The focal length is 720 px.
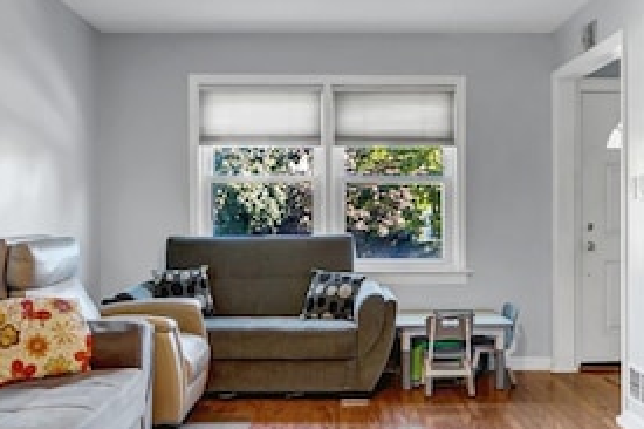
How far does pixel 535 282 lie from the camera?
537 centimetres

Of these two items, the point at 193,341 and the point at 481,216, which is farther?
the point at 481,216

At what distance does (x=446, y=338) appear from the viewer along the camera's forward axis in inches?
185

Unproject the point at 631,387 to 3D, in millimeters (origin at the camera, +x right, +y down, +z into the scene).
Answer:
(1704, 952, 3878)

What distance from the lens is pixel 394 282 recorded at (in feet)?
18.0

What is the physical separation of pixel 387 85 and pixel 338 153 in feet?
2.10

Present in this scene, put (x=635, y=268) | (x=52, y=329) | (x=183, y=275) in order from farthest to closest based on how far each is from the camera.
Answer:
(x=183, y=275)
(x=635, y=268)
(x=52, y=329)

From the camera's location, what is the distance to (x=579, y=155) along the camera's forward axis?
17.3ft

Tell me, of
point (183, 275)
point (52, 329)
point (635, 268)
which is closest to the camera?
point (52, 329)

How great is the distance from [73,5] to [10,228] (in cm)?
169

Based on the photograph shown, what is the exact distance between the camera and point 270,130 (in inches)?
218

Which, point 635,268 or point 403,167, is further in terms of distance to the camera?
point 403,167

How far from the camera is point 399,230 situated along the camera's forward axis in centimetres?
556

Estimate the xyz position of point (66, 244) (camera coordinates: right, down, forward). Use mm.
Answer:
(-1393, 168, 4070)

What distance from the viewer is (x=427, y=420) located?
13.4 ft

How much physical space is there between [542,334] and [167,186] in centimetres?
304

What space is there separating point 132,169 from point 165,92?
0.63 m

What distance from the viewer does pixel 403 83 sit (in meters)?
5.47

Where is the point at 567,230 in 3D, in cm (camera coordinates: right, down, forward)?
(183, 12, 524)

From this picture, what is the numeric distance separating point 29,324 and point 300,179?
2.71m

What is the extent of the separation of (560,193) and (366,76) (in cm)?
169

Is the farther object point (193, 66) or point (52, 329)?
point (193, 66)

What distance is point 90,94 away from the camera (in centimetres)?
534
